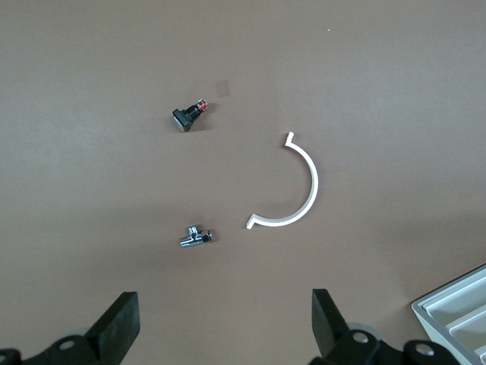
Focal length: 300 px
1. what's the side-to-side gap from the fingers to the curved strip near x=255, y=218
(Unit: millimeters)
Right 28 millimeters.
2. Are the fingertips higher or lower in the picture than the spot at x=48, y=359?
Higher.
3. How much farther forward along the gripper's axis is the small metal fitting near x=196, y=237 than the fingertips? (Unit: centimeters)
Around 39.0 centimeters.
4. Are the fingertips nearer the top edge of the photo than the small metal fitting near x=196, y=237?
No.
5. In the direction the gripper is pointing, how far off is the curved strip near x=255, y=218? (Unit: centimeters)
Around 37.8 centimeters.
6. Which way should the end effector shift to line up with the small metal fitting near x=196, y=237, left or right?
Left.
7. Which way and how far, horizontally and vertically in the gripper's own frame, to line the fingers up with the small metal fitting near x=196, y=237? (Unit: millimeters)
Left 83 millimeters, then down 70 millimeters.
